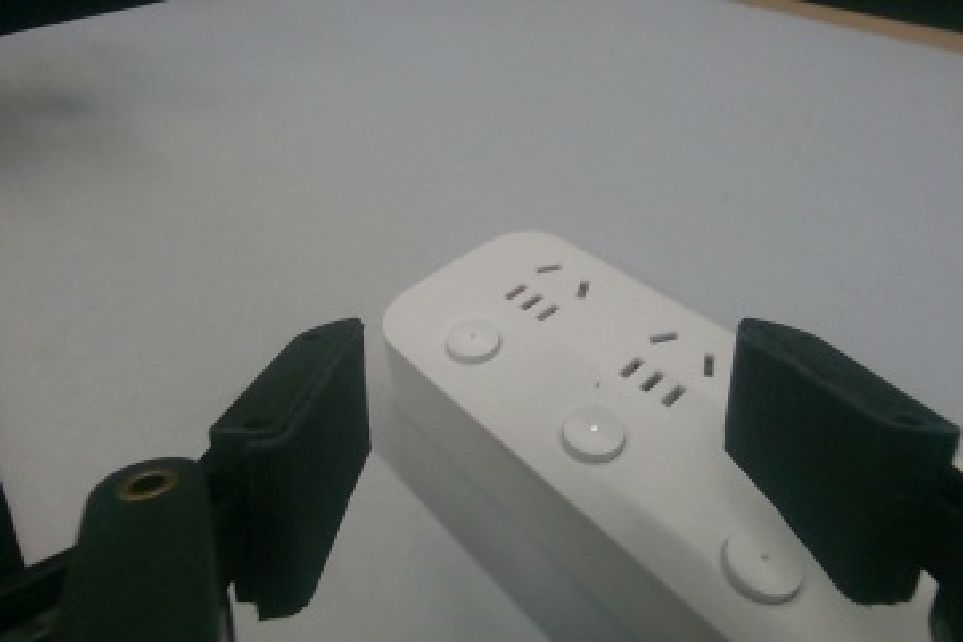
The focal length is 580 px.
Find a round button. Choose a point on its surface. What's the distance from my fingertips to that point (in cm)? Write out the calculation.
Where the fingertips would meet: pixel (529, 354), depth ≈ 11.2 cm
Round button: pixel (592, 423), depth ≈ 13.4 cm
Ahead = object depth - fingertip depth = 13.4 - 11.2 = 2.2 cm
Right of the fingertips ≈ 1.6 cm
Down from the fingertips ≈ 1.7 cm
Straight-line distance = √(ahead² + right² + down²) = √(2.2² + 1.6² + 1.7²) = 3.2 cm
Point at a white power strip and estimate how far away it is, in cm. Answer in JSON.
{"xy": [560, 370], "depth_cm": 14.8}
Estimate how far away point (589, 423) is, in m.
0.134
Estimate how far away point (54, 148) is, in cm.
32.1
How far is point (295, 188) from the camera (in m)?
0.277
